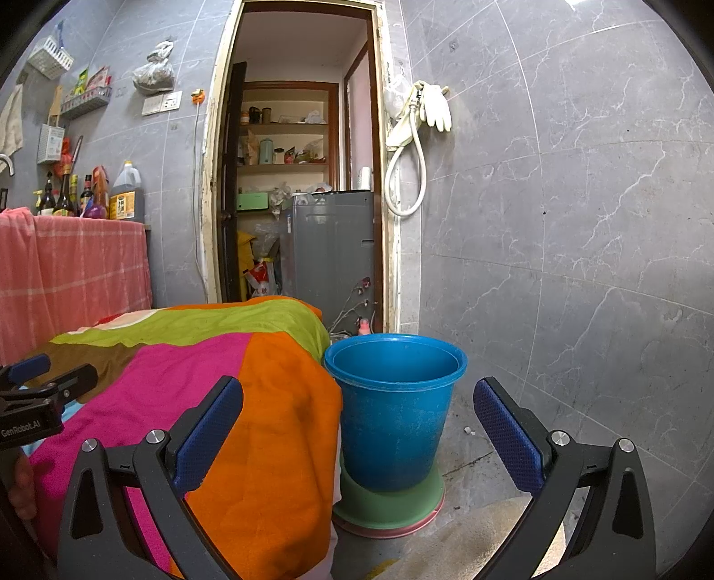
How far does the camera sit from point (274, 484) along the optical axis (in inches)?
6.50

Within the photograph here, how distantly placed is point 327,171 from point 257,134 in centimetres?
72.0

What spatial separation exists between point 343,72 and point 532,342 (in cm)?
259.5

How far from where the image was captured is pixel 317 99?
82.02 inches

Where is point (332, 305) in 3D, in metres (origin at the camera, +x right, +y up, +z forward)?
(-0.128, -0.083, 1.453)

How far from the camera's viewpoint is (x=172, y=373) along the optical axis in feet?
0.821

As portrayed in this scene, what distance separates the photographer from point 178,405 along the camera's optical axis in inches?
7.94

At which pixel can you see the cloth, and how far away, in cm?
(249, 385), 25.9 cm

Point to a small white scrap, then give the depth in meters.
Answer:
[470,431], 0.803 meters

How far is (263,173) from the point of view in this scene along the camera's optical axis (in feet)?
6.816

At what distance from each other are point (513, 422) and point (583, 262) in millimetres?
583

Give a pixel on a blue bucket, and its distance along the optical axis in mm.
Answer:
[393, 411], 399 mm

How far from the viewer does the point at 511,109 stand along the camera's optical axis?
551 mm

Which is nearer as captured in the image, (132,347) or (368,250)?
(132,347)

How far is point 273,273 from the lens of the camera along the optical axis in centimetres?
190.6

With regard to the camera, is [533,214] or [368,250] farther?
[368,250]

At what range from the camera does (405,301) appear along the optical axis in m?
1.162

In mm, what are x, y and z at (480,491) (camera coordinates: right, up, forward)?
(339, -544, 547)

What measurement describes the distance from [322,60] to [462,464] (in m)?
2.958

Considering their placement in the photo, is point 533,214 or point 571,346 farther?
point 533,214
